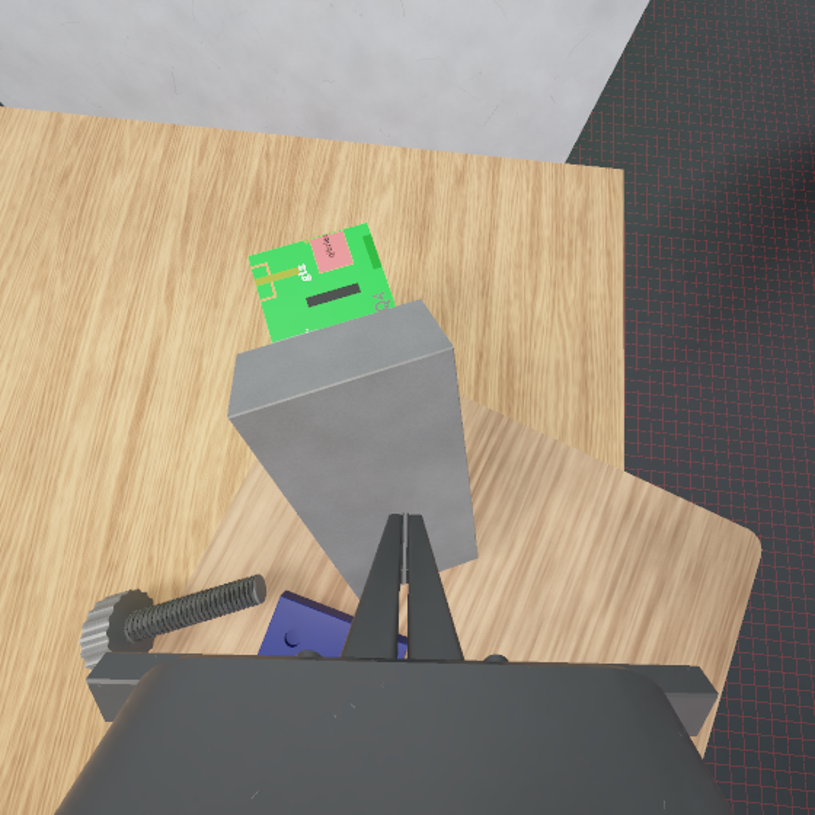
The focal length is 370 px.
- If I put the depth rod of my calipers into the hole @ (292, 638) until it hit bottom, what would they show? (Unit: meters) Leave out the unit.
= 0.003
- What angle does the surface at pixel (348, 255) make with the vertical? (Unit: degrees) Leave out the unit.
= 90
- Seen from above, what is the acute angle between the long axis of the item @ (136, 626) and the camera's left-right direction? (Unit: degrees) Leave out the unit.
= 16
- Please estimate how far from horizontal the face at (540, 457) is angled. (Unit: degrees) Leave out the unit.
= 0
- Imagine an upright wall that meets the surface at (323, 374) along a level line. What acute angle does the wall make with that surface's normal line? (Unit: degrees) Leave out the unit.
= 38
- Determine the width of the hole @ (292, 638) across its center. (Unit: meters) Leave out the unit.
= 0.009
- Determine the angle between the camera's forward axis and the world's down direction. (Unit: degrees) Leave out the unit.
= 10
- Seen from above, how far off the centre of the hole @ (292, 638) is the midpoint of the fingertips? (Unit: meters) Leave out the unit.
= 0.098
